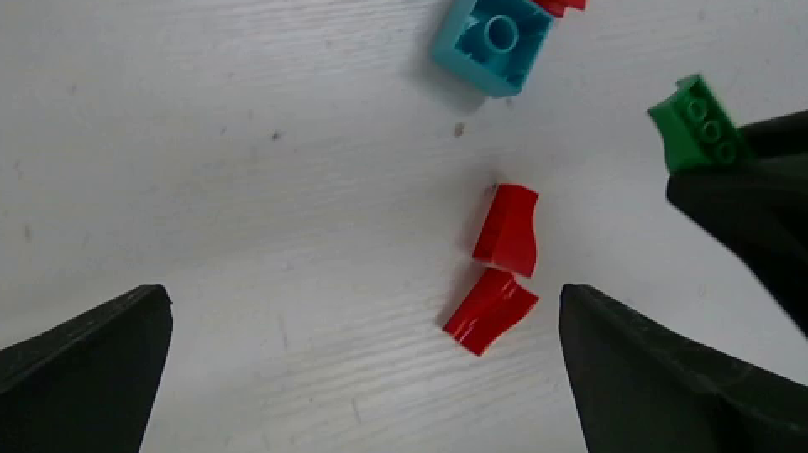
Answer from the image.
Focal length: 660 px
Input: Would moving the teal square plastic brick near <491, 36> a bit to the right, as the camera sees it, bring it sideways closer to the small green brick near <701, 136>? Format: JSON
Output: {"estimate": "yes"}
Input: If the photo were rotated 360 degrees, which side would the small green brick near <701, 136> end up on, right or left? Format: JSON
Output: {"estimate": "right"}
